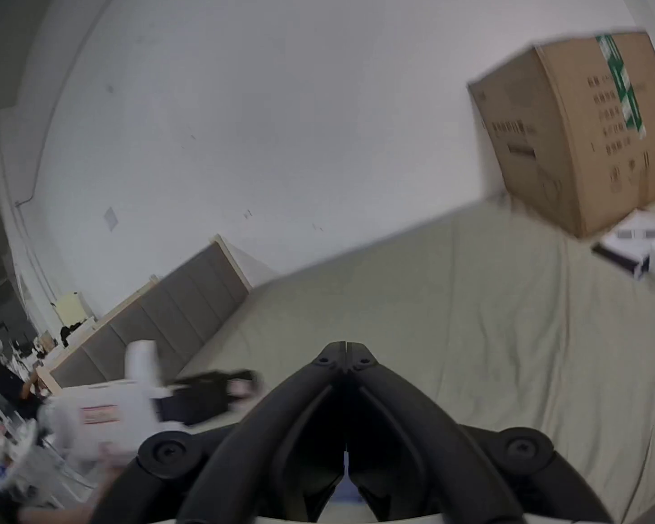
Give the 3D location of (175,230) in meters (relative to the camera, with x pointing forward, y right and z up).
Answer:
(1.554, -1.038, 0.194)

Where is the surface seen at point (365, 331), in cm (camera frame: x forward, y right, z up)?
(66.4, 9.9, -18.6)

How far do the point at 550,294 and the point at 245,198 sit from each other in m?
1.357

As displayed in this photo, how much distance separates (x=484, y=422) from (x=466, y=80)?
1183 millimetres

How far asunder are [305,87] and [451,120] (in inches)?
26.43

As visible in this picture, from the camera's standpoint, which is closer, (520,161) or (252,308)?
(520,161)

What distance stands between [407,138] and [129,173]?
1.889 m

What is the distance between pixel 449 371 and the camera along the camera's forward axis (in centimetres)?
42.1

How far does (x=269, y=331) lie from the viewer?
0.929m

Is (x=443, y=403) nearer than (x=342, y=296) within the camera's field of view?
Yes

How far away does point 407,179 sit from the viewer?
3.507ft

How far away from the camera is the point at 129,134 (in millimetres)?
1310

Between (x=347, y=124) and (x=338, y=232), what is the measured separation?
1.711 feet

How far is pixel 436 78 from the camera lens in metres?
0.825

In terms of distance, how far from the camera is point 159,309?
964 mm

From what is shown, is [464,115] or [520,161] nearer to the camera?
[520,161]

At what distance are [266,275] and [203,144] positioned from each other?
84.8 cm

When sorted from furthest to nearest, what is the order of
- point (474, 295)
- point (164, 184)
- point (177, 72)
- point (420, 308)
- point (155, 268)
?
1. point (155, 268)
2. point (164, 184)
3. point (177, 72)
4. point (420, 308)
5. point (474, 295)

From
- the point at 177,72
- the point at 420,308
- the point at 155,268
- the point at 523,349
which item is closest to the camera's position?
the point at 523,349

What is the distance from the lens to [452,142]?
37.01 inches

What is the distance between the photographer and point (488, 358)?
0.393 meters

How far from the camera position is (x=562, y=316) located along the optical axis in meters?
0.347

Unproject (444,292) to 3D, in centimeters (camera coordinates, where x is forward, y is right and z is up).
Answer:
(62.8, 30.6, -8.5)
